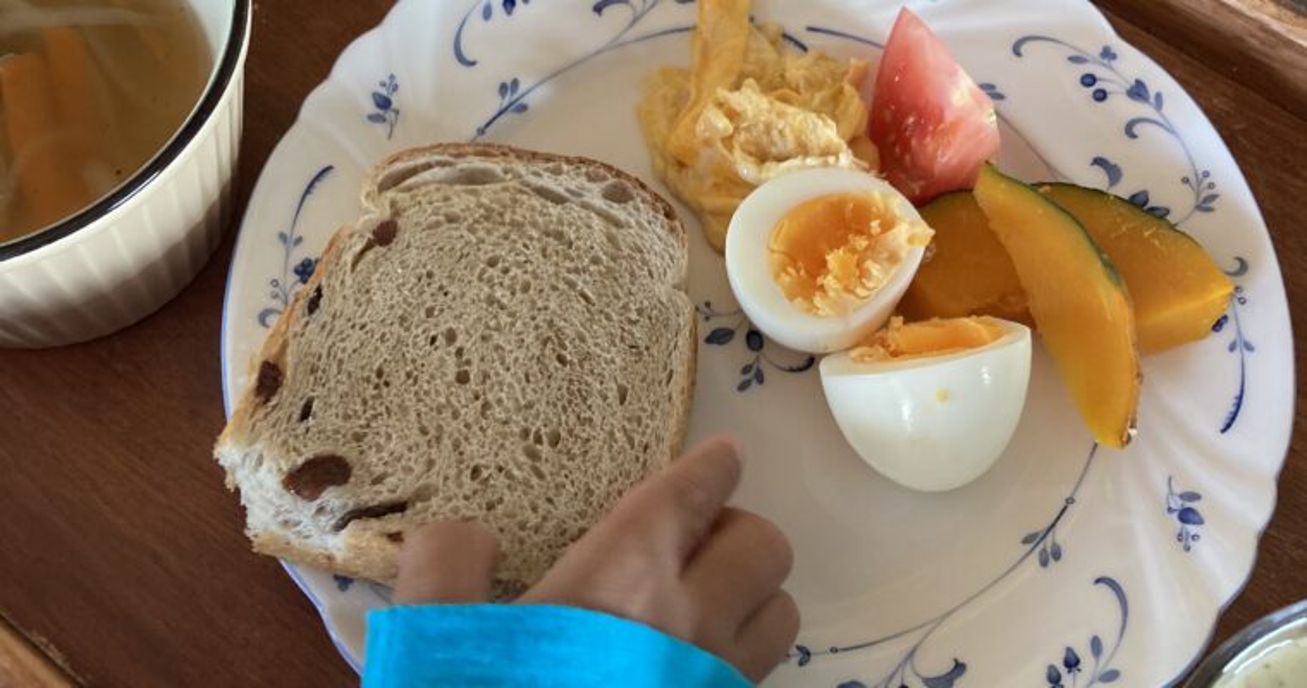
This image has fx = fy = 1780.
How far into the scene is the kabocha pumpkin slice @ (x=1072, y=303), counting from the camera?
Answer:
15.6 inches
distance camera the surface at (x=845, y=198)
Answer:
15.8 inches
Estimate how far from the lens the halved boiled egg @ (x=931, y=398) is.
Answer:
15.1 inches
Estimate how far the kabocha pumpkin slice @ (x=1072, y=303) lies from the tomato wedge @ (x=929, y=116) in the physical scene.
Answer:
2.2 inches
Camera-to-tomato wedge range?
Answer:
16.4 inches
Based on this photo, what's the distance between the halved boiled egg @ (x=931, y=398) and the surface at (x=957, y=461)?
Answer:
0.7 inches
